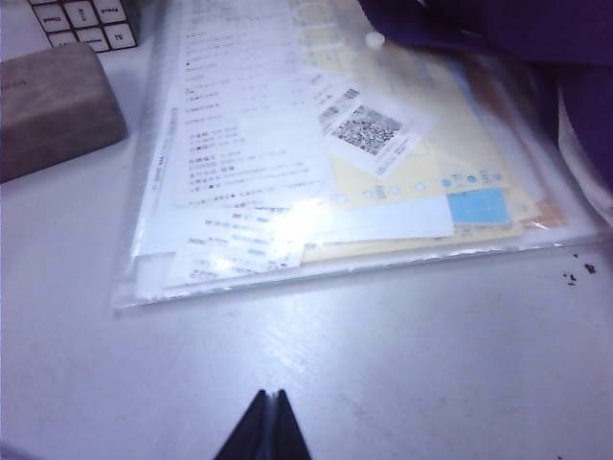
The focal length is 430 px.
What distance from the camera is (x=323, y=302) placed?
0.604 ft

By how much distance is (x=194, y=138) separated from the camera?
9.67 inches

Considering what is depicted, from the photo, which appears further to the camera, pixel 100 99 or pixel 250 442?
pixel 100 99

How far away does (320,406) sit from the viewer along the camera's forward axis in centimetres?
15.8

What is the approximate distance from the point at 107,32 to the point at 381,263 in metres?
0.257

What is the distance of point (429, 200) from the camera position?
210 mm

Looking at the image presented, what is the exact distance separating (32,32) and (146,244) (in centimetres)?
25.3

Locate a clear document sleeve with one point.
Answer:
(326, 163)

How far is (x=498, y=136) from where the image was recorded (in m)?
0.233

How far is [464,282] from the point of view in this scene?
0.187 metres

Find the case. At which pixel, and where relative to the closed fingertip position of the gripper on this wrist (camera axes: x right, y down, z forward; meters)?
(53, 106), offset (-0.125, -0.100, 0.131)

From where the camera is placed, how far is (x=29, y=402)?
0.542 ft

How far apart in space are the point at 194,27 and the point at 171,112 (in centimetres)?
9.7

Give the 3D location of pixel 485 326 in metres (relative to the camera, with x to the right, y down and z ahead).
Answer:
(0.069, 0.039, 0.174)

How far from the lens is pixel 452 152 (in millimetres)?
228

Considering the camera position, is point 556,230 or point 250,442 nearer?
point 250,442

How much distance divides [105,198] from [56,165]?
0.045m

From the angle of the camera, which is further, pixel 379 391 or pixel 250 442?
pixel 379 391

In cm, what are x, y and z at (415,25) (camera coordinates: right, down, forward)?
(6.1, -12.1, 26.0)
